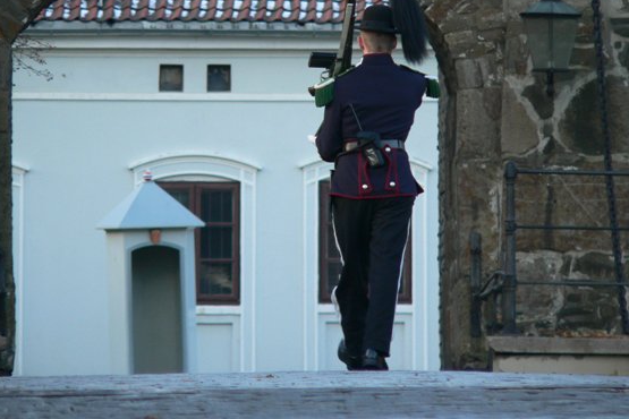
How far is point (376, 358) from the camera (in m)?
41.29
